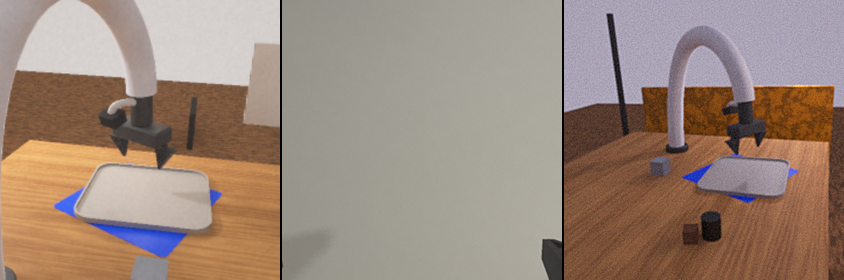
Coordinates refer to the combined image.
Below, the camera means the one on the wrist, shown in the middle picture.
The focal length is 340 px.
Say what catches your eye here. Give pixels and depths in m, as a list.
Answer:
- tray (425, 131): 0.180 m

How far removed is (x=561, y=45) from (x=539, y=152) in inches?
2.24

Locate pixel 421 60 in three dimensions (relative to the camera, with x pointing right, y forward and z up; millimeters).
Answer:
(0, 169, 39)

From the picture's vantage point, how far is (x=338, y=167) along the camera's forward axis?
18.8cm

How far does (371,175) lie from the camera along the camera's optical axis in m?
0.189

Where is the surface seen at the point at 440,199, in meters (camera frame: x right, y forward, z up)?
(0.011, 0.193, -0.034)

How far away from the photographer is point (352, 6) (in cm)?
16.2

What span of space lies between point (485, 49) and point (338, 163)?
98 mm

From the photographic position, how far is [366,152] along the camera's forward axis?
18.5 cm

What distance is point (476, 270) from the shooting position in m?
0.207

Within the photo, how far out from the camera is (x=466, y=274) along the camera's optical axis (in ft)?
0.684

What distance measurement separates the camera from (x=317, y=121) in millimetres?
180

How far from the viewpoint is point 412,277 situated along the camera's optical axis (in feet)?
0.689
